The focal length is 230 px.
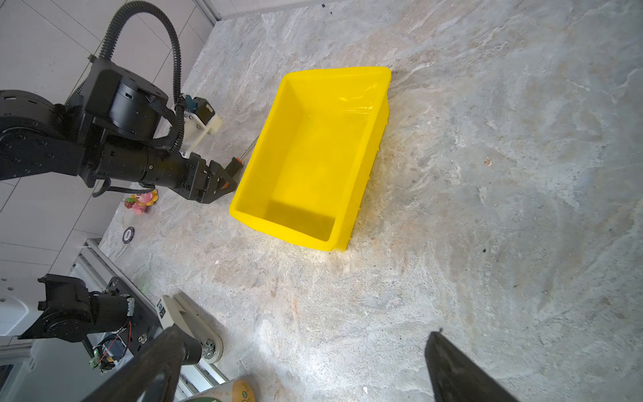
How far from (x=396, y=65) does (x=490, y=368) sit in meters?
0.421

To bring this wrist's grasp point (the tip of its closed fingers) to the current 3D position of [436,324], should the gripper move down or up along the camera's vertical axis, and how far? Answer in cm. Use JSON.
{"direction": "down", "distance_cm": 7.4}

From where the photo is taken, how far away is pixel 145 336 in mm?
421

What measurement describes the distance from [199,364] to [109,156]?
32.3 cm

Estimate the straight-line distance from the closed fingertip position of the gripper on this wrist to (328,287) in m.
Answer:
0.238

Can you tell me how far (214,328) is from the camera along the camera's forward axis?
15.07 inches

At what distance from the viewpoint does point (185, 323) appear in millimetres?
377

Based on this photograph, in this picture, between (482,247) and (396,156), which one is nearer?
(482,247)

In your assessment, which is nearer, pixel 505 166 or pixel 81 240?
pixel 505 166

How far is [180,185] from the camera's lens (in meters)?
0.374

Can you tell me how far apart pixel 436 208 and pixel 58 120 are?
0.459 metres

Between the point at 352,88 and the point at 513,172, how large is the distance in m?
0.238

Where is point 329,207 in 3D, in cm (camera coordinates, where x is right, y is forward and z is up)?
(2.6, 35.7, 0.3)

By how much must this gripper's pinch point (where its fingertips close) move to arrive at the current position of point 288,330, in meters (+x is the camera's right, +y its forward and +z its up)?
(-0.034, 0.236, -0.114)

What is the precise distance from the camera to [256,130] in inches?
19.16

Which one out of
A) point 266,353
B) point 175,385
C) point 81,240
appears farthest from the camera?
point 81,240

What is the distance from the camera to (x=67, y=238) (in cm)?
62.5

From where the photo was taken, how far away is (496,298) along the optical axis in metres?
0.245

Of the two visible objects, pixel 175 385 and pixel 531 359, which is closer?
pixel 175 385

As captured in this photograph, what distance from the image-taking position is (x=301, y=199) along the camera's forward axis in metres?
0.384

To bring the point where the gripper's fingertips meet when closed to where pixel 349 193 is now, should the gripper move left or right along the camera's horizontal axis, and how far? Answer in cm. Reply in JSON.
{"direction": "right", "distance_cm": 4.7}

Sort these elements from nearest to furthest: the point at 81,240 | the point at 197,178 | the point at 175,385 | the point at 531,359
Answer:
1. the point at 175,385
2. the point at 531,359
3. the point at 197,178
4. the point at 81,240

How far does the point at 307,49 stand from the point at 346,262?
1.455 ft

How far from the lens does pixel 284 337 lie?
0.329m

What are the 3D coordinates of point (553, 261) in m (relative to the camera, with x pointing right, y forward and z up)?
(0.253, 0.235, -0.050)

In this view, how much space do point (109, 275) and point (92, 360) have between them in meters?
0.196

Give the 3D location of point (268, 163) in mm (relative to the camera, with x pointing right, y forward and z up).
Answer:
(-76, 386, 74)
